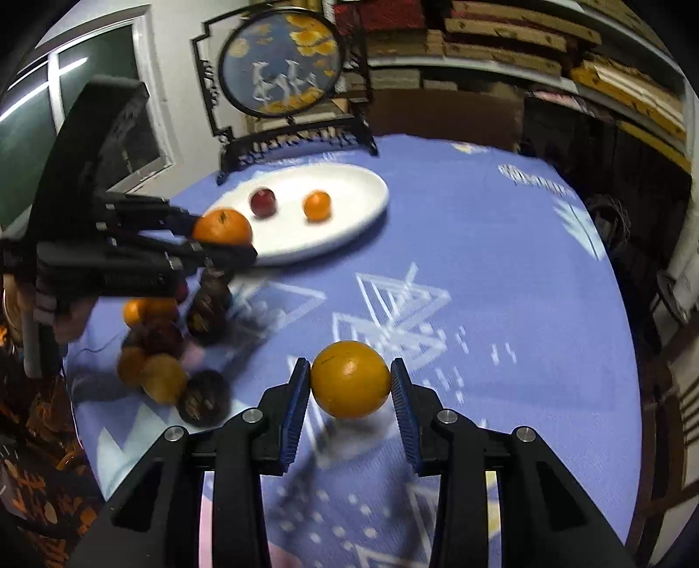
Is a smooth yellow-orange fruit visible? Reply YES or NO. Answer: YES
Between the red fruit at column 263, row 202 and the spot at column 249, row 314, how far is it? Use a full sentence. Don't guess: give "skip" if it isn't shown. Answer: A string stretched from the spot at column 249, row 314 to the red fruit at column 263, row 202 would measure 6.9 inches.
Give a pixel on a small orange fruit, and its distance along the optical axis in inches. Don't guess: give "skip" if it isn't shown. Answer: column 317, row 205, 12.2 inches
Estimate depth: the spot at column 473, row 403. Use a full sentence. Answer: The camera is separated from the spot at column 473, row 403 by 5.9 inches.
